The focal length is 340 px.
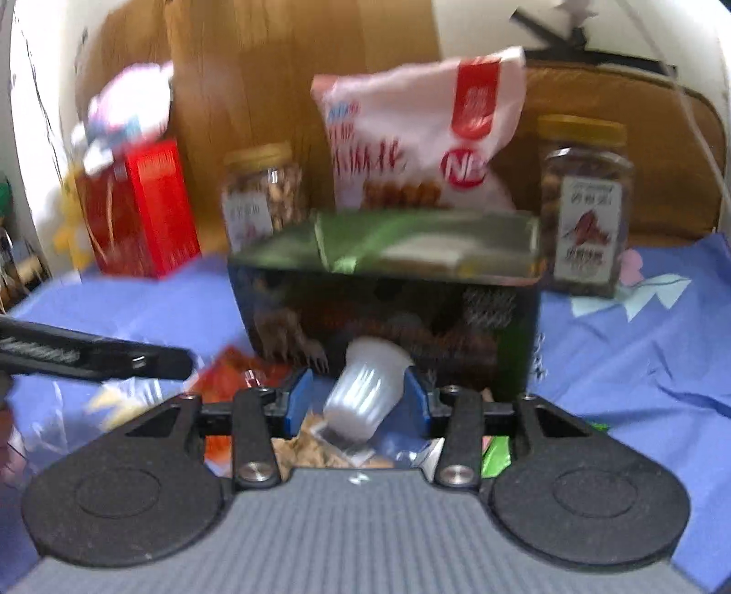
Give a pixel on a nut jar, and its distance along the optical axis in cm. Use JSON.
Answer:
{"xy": [260, 192], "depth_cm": 36.6}

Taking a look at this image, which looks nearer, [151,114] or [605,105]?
[605,105]

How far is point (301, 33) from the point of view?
33.3 centimetres

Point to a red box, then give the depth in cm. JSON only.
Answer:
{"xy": [136, 210], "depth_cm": 40.0}

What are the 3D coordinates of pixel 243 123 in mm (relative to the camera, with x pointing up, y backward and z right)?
(246, -426, -163)

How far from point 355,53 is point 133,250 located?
0.421m

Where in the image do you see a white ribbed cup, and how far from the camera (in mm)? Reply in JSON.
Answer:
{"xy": [365, 392], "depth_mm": 169}

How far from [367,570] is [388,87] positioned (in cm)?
36.3

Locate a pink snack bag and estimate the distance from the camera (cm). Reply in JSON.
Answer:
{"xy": [411, 133], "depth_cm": 30.2}

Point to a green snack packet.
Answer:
(340,246)

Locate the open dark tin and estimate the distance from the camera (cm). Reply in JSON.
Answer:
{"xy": [502, 320], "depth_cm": 15.2}

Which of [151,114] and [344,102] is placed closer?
[344,102]

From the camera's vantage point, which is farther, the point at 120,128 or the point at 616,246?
the point at 120,128

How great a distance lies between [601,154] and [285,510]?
0.319 m

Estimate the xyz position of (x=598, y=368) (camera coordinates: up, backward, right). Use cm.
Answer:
(-4.9, -17.8, 15.9)

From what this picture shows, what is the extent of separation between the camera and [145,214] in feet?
1.344

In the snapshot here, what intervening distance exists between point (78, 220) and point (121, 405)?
0.488 meters

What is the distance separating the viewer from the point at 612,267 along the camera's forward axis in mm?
252

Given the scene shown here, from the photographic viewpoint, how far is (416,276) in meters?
0.163

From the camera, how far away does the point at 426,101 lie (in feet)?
0.958

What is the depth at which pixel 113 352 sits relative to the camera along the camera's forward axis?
0.120 metres

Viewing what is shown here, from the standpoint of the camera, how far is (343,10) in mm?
304

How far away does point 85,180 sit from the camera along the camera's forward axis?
0.414m
